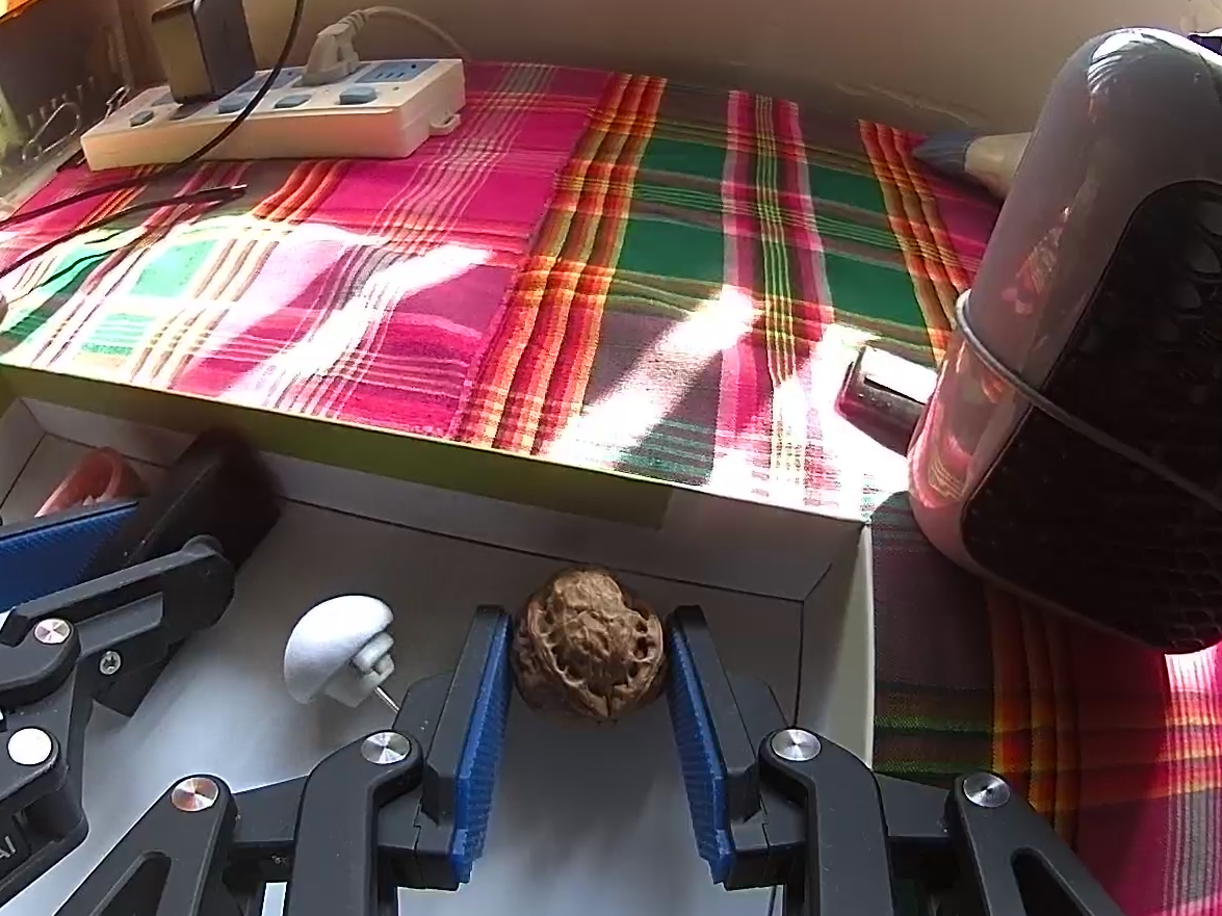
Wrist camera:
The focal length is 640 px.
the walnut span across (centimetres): 2.6
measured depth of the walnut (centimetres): 10.5
